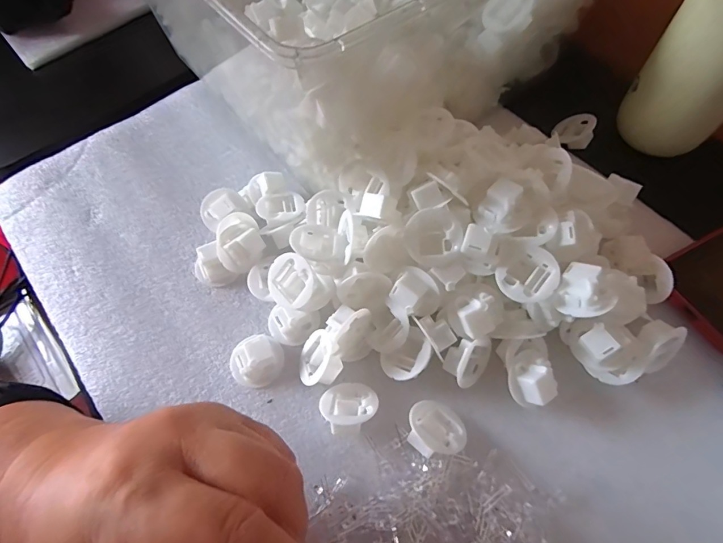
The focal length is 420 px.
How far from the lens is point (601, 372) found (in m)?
0.245

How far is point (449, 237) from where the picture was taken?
0.796 ft

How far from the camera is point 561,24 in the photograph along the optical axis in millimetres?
312

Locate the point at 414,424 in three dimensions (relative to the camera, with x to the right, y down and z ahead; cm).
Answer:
(2.9, 8.4, 23.3)

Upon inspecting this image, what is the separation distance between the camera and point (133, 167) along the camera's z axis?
34.1cm

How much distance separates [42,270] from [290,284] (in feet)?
0.615

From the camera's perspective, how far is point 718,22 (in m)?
0.264

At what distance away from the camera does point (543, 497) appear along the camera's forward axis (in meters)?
0.227

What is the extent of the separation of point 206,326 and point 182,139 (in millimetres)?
174

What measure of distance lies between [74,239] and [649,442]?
1.319ft

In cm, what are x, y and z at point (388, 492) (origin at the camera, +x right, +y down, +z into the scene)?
(1.5, 12.0, 22.9)

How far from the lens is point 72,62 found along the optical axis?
0.439m

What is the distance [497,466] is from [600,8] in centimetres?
34.2

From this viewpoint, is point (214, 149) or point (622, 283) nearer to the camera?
point (622, 283)

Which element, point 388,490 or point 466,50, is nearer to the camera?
point 388,490

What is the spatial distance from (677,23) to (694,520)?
0.306 metres

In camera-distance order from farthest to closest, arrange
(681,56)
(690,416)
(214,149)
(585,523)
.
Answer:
(214,149) → (681,56) → (690,416) → (585,523)

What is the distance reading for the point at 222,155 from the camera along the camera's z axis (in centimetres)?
34.4

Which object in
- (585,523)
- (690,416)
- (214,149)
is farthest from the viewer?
(214,149)

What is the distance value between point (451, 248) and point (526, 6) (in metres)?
0.161

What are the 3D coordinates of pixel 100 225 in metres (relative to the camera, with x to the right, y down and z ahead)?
(-0.195, -0.034, 0.317)

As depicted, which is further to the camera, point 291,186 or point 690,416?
point 291,186

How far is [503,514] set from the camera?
0.222 m
